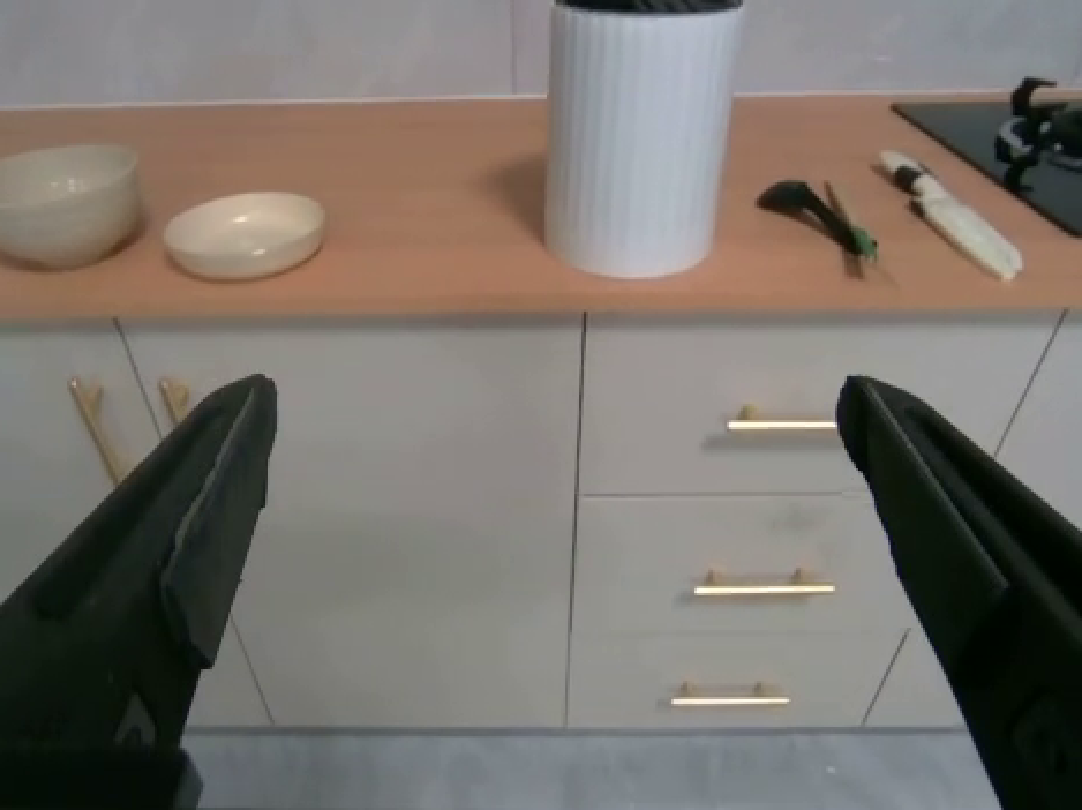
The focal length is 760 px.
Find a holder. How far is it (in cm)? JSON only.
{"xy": [642, 130], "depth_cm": 50.8}
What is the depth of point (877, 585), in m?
0.793
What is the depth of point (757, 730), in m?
1.037
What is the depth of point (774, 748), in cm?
102.1
